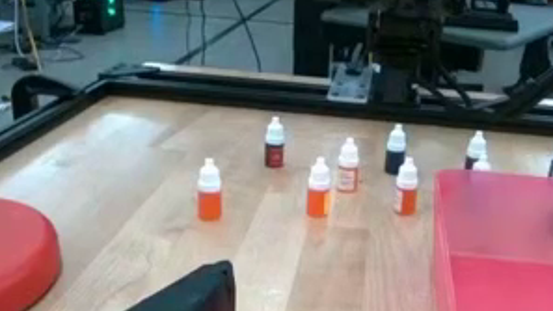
<question>The surface at 198,295: more than 40 millimetres from the lens or not? (yes/no)</question>
<answer>yes</answer>
<question>Now determine: the surface at 235,118 or the surface at 92,149, which is farther from the camera?</question>
<answer>surface at 235,118</answer>
<question>The surface at 442,229 is how far from the camera? Measure in millimetres.</question>
<answer>381</answer>
